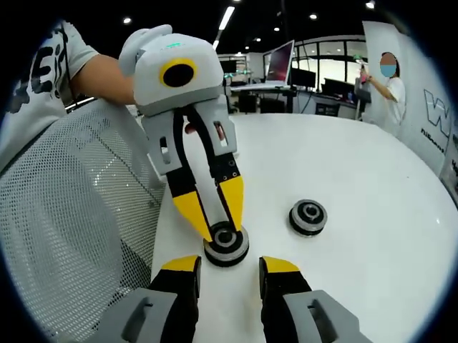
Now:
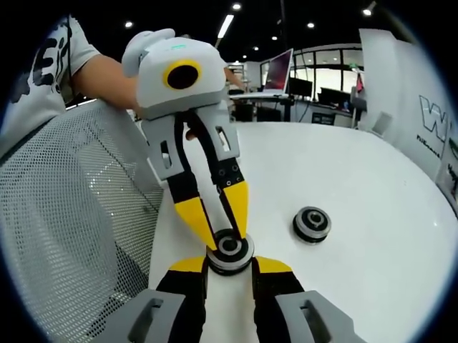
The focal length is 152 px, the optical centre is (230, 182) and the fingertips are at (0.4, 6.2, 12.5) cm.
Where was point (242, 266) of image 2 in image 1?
[237, 257]
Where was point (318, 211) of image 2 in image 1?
[314, 204]
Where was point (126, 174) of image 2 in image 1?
[129, 171]
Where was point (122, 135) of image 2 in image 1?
[124, 131]
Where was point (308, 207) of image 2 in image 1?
[304, 200]
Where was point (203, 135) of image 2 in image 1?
[202, 129]
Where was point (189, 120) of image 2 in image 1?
[189, 114]
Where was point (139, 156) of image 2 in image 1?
[141, 150]
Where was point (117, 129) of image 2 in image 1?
[119, 126]
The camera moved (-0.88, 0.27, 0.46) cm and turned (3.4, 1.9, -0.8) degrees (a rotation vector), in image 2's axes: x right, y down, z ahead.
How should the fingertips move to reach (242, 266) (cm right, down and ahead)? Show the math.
In image 1: (237, 257)
Lens distortion: too large to triangulate
Depth by eye ≈ 11.0 cm
Right of the camera ≈ 1.0 cm
Down from the camera ≈ 6.8 cm
From the fingertips = (right, down, depth) - fingertips = (1.0, 6.8, 11.0) - (0.4, 6.2, 12.5) = (0.6, 0.6, -1.5) cm
Would the fingertips close on that exact spot? yes
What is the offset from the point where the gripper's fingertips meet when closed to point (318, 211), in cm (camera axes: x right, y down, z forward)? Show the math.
In image 1: (314, 204)
Lens distortion: too large to triangulate
Depth by eye ≈ 14.6 cm
Right of the camera ≈ 9.8 cm
Down from the camera ≈ 3.2 cm
From the fingertips = (right, down, depth) - fingertips = (9.8, 3.2, 14.6) - (0.4, 6.2, 12.5) = (9.4, -3.0, 2.1) cm
Would the fingertips close on that exact spot? no
